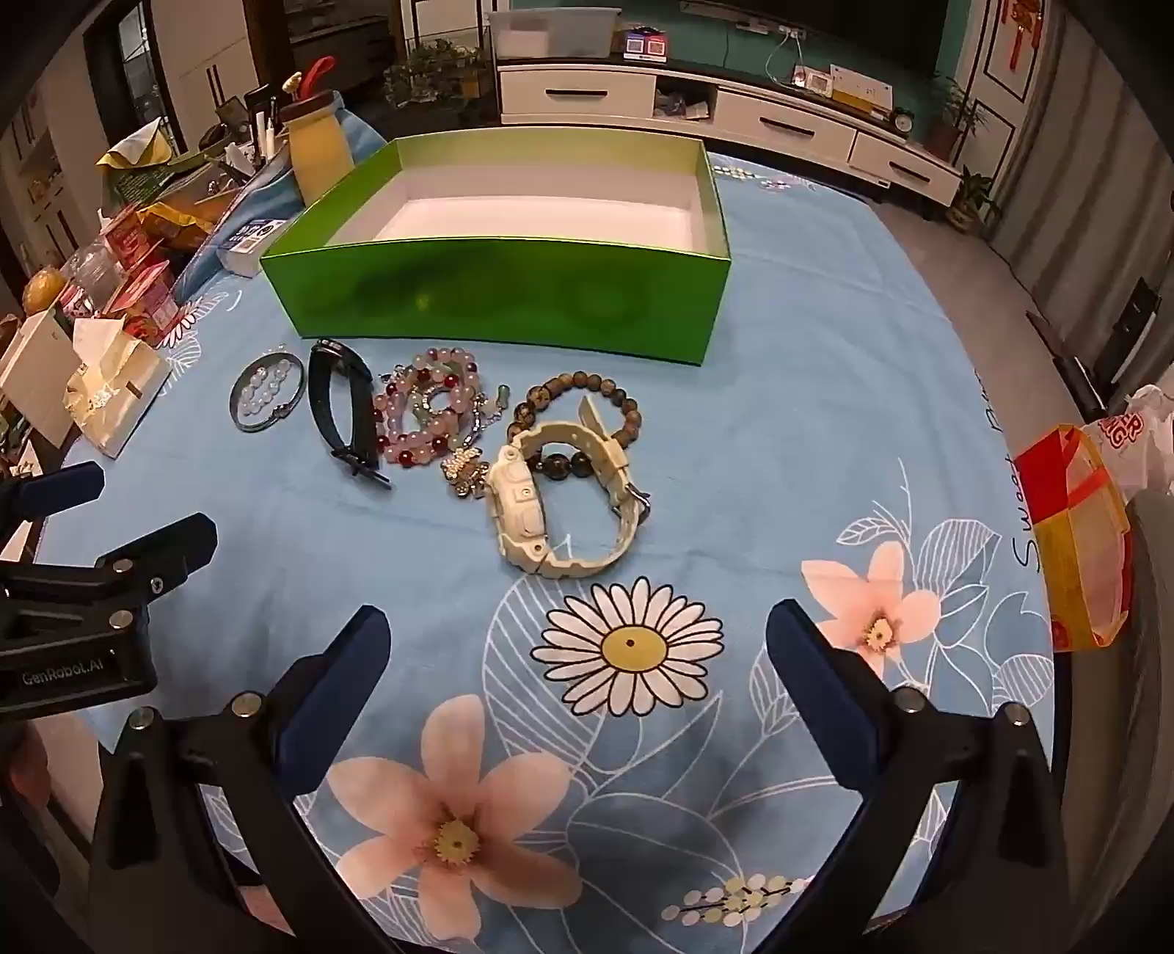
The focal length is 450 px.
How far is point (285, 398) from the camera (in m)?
0.24
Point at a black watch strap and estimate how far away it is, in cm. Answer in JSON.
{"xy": [328, 356], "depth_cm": 23.2}
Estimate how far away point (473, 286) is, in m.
0.22
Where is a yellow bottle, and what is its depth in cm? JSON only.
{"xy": [320, 150], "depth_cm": 32.8}
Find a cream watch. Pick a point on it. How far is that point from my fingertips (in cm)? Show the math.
Where the fingertips would meet: pixel (584, 602), depth ~ 12.9 cm
Cream watch: pixel (515, 505), depth ~ 16.1 cm
Forward = object depth - fingertip depth = 16.1 - 12.9 = 3.2 cm
Right of the fingertips ~ -2.4 cm
Down from the fingertips ~ -2.6 cm
Total distance = sqrt(forward**2 + right**2 + down**2) = sqrt(3.2**2 + (-2.4)**2 + (-2.6)**2) = 4.8 cm
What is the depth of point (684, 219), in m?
0.34
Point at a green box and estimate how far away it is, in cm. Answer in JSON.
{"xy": [422, 220], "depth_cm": 33.9}
